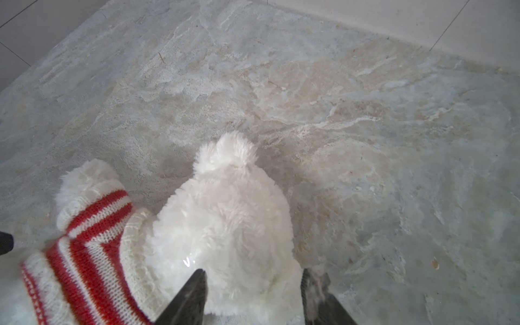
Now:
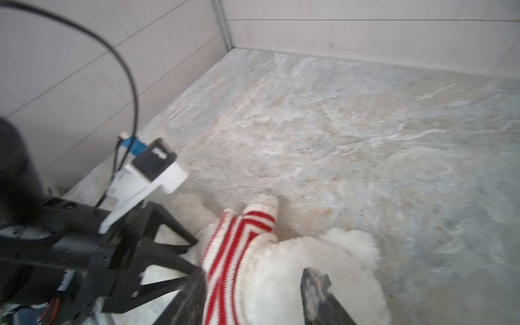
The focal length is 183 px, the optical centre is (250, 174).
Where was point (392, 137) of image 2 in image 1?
[321, 124]
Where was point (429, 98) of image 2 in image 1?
[367, 73]
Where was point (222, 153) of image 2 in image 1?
[114, 142]
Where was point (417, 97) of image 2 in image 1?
[355, 71]
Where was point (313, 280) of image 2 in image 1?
on the gripper
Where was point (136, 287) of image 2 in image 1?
moved
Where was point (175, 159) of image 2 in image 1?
moved
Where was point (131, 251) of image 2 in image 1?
out of view
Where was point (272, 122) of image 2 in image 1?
[185, 95]
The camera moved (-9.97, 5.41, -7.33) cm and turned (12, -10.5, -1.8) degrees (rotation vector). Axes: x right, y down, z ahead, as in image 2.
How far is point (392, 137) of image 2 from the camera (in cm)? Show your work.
In image 1: (321, 124)
Lens distortion: small
Corrected for the turn = (321, 124) rotated by (-12, 10.5, 1.8) degrees = (361, 164)
Parallax in x = 361 - 392 = -31 px
Pixels from centre = 361 - 250 = 111 px
Depth = (focal length * move right - pixels from centre * move ahead) / parallax = (183 * (-9.97) - 111 * (-7.33)) / (-31) = (-1824.51 - (-813.63)) / (-31) = -1010.88 / (-31) = 32.6 cm
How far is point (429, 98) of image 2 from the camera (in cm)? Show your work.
In image 1: (367, 73)
Lens distortion: small, but non-square pixels can throw off triangulation
Depth by eye ~ 35.3 cm
